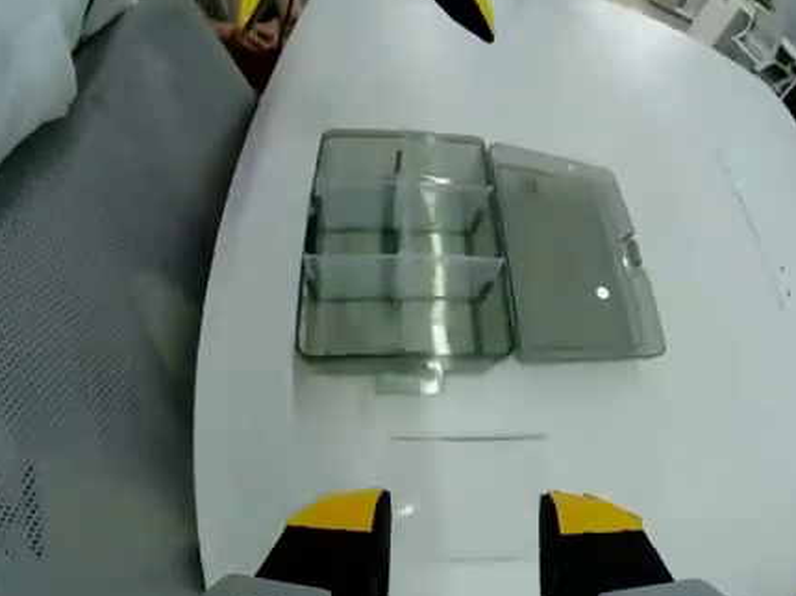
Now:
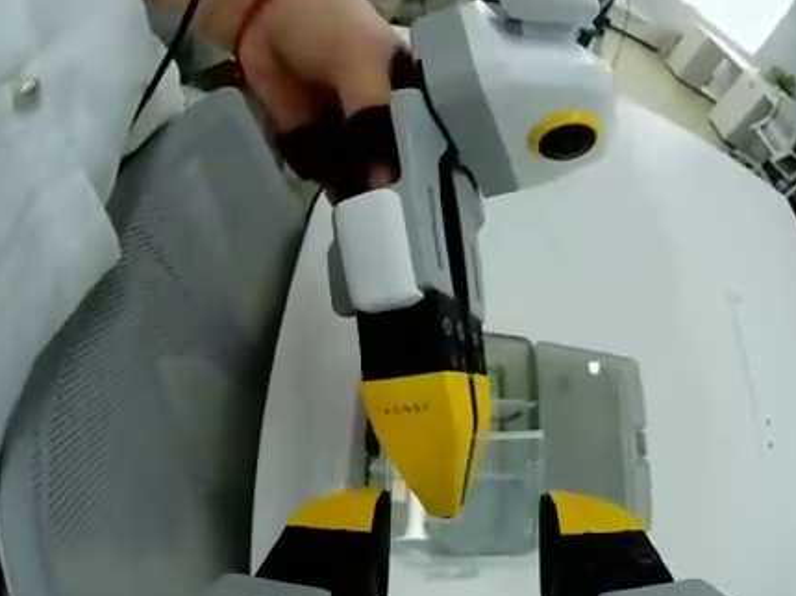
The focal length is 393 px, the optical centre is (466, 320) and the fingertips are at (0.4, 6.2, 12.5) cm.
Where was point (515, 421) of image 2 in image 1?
[479, 227]
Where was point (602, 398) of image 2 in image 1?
[578, 203]
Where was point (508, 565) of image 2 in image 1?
[491, 376]
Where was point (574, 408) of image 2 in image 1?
[545, 211]
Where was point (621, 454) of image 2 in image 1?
[611, 261]
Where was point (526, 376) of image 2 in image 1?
[483, 175]
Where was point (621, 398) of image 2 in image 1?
[601, 206]
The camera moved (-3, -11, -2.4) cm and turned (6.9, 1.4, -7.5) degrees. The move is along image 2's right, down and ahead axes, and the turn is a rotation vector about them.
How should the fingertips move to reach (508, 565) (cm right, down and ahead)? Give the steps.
Match in image 1: (491, 376)
Lens distortion: too large to triangulate
Depth by eye ≈ 26.1 cm
Right of the camera ≈ 3.2 cm
Down from the camera ≈ 19.0 cm
Offset = (right, down, depth) - fingertips = (3.2, 19.0, 26.1) - (0.4, 6.2, 12.5) = (2.8, 12.8, 13.6) cm
Would the fingertips close on that exact spot? no
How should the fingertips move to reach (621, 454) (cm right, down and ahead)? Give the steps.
Match in image 1: (611, 261)
Lens distortion: too large to triangulate
Depth by eye ≈ 30.6 cm
Right of the camera ≈ 13.3 cm
Down from the camera ≈ 11.5 cm
Offset = (right, down, depth) - fingertips = (13.3, 11.5, 30.6) - (0.4, 6.2, 12.5) = (12.9, 5.3, 18.1) cm
Would the fingertips close on that exact spot? no
